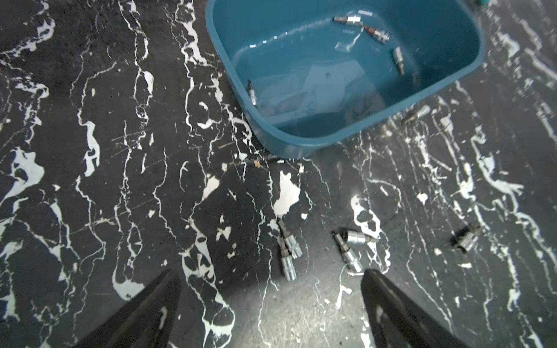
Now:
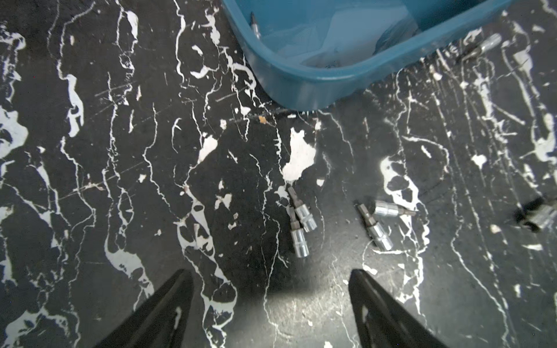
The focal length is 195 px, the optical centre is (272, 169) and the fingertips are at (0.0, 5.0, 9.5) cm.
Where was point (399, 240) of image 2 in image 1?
[368, 263]
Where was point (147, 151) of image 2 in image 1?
[157, 189]
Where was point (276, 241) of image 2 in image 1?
[268, 267]
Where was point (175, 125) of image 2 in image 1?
[183, 167]
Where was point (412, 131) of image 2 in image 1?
[373, 175]
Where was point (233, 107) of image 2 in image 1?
[233, 153]
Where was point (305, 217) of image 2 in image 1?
[293, 245]
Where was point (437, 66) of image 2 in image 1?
[388, 125]
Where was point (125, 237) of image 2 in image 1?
[133, 268]
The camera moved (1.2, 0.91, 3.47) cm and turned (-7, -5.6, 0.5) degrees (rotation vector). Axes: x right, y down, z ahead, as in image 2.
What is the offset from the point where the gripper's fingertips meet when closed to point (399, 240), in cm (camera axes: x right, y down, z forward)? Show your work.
Same point in image 1: (368, 263)
Lens distortion: small
With the camera's turn undone = (368, 263) rotated by (7, 5.6, -0.5) degrees = (388, 238)
Parallax in x = 388 − 399 = -11 px
Pixels from centre = 388 − 272 = 116 px
Depth = (focal length × move right − pixels from centre × move ahead) / parallax = (195 × 1.2 − 116 × 3.47) / (-11) = (234 − 402.52) / (-11) = -168.52 / (-11) = 15.3 cm
Right of the camera ≈ 10.0 cm
Down from the camera ≈ 5.3 cm
From the fingertips = (right, down, depth) − fingertips = (10.0, 5.3, 15.3) − (0.0, 5.0, 9.5) = (10.0, 0.3, 5.8) cm
Would the fingertips close on that exact spot? no
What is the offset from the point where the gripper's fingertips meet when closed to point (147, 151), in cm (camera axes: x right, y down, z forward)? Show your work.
Same point in image 1: (157, 189)
Lens distortion: small
With the camera's turn undone = (157, 189) rotated by (7, 5.6, -0.5) degrees = (182, 166)
Parallax in x = 182 − 147 = 35 px
Pixels from centre = 182 − 272 = -90 px
Depth = (focal length × move right − pixels from centre × move ahead) / parallax = (195 × 1.2 − (-90) × 3.47) / 35 = (234 − (-312.3)) / 35 = 546.3 / 35 = 15.6 cm
Right of the camera = (x − centre x) × depth / focal length = (147 − 272) × 15.6 / 195 = -10.0 cm
Down from the camera = (y − centre y) × depth / focal length = (151 − 169) × 15.6 / 195 = -1.4 cm
From the fingertips = (right, down, depth) − fingertips = (-10.0, -1.4, 15.6) − (0.0, 5.0, 9.5) = (-10.0, -6.4, 6.1) cm
Would the fingertips close on that exact spot? no
